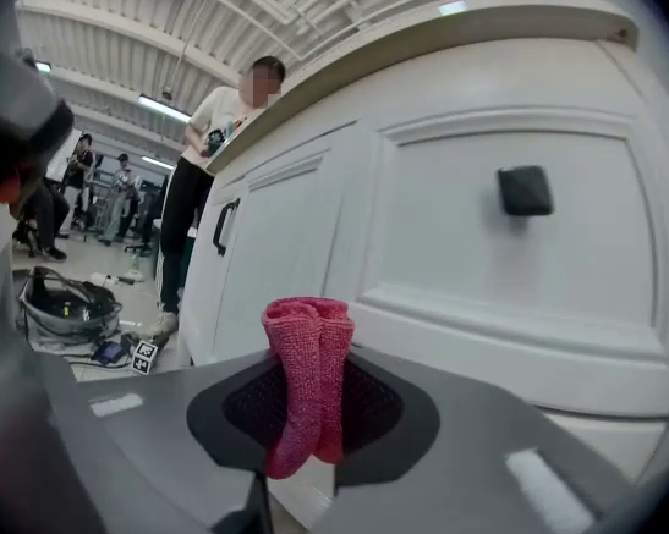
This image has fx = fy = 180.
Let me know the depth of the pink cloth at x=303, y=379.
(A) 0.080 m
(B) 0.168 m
A
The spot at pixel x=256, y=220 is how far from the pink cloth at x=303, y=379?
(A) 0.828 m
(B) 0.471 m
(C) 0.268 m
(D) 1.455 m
C
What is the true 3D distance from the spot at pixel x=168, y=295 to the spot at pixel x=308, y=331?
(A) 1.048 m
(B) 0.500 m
A
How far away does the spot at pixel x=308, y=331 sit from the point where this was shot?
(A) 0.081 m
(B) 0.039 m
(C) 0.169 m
A
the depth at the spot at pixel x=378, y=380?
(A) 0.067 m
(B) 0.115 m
A
